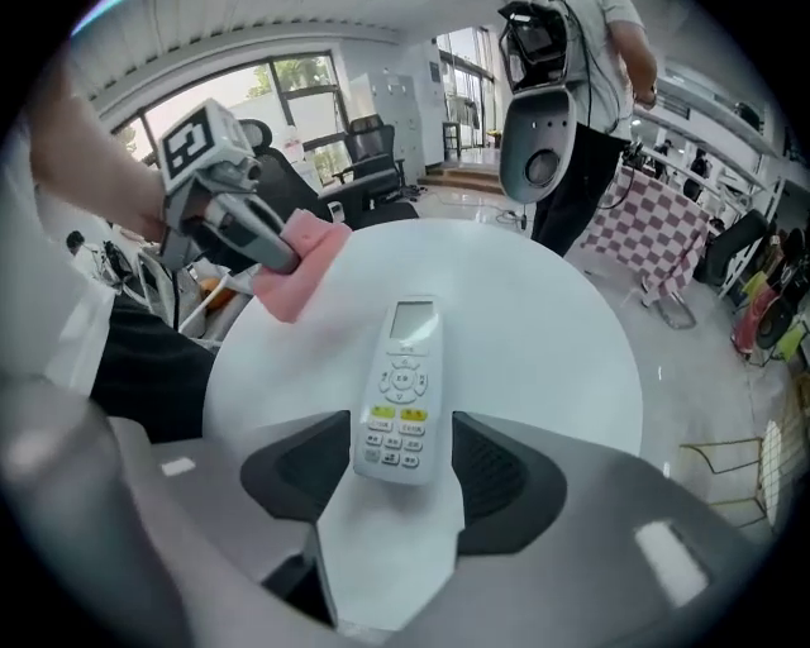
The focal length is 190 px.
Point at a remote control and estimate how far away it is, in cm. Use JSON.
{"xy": [401, 394], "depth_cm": 11.8}
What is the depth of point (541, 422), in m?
0.109
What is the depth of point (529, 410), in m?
0.116
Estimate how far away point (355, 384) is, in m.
0.152
